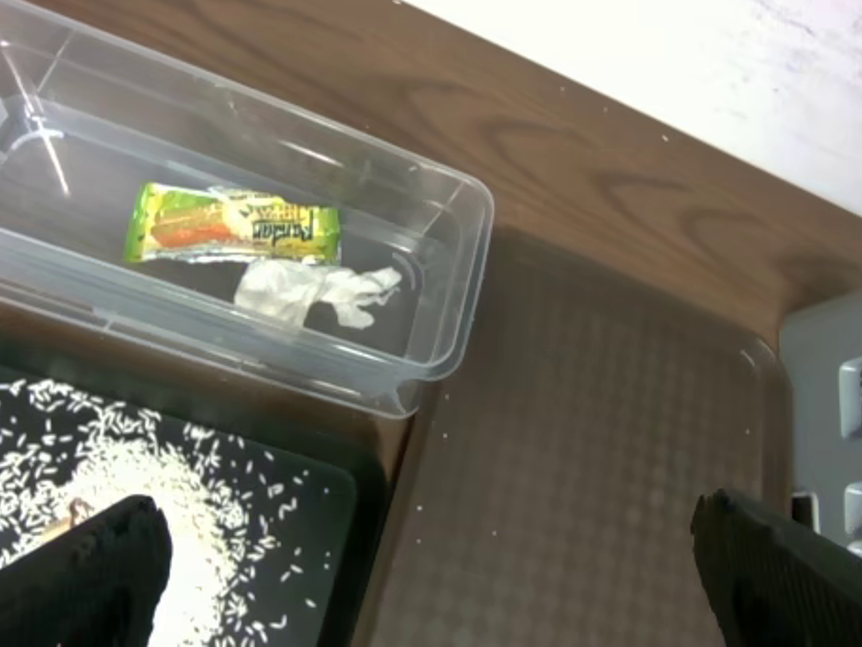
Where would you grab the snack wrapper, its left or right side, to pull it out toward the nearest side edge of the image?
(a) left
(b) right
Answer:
a
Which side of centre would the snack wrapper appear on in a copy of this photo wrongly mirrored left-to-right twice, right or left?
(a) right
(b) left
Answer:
b
